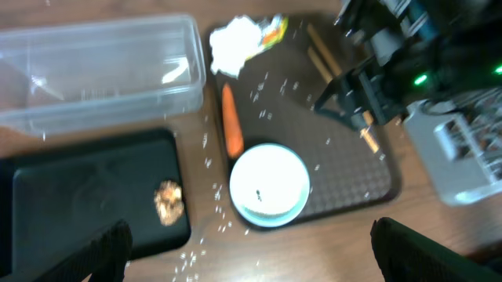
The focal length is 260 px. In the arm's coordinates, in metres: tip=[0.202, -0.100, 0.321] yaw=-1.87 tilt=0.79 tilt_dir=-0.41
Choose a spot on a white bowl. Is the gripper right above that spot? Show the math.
White bowl: pixel (269, 176)
Where the gripper would land: (228, 228)
Offset right in the picture ≈ 0.064 m
Offset up in the picture ≈ 0.081 m
Picture right, in the arm's axes = (cos(yaw), sin(yaw)) = (cos(-1.87), sin(-1.87)) = (-0.295, -0.956)
Picture up, in the arm's axes = (-sin(yaw), cos(yaw)) = (0.956, -0.295)
Move = offset right · picture right + offset up · picture up = 0.064 · (-0.295, -0.956) + 0.081 · (0.956, -0.295) = (0.059, -0.085) m
Goal = tip + move = (0.202, -0.100) + (0.059, -0.085) = (0.261, -0.185) m
Distance to move = √(0.059² + (-0.085)²) = 0.103 m
Lined up (within 0.02 m)? 0.103 ≥ 0.02, so no
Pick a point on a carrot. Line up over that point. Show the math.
Carrot: pixel (234, 139)
Where the gripper would land: (228, 228)
Offset right in the picture ≈ 0.003 m
Offset up in the picture ≈ 0.138 m
Picture right, in the arm's axes = (cos(yaw), sin(yaw)) = (cos(-1.87), sin(-1.87)) = (-0.295, -0.956)
Picture up, in the arm's axes = (-sin(yaw), cos(yaw)) = (0.956, -0.295)
Move = offset right · picture right + offset up · picture up = 0.003 · (-0.295, -0.956) + 0.138 · (0.956, -0.295) = (0.131, -0.044) m
Goal = tip + move = (0.202, -0.100) + (0.131, -0.044) = (0.333, -0.144) m
Distance to move = √(0.131² + (-0.044)²) = 0.138 m
Lined up already (within 0.02 m)? 0.138 ≥ 0.02, so no
